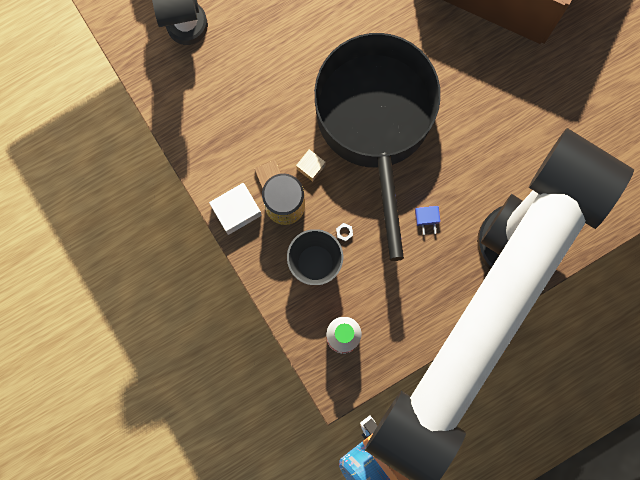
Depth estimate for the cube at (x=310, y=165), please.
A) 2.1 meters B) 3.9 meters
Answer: A) 2.1 meters
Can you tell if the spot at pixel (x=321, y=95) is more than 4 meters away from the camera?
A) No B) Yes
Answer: A) No
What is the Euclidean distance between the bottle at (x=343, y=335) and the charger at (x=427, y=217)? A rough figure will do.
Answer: 0.3 meters
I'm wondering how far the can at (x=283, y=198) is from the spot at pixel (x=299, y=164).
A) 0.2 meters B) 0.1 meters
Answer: B) 0.1 meters
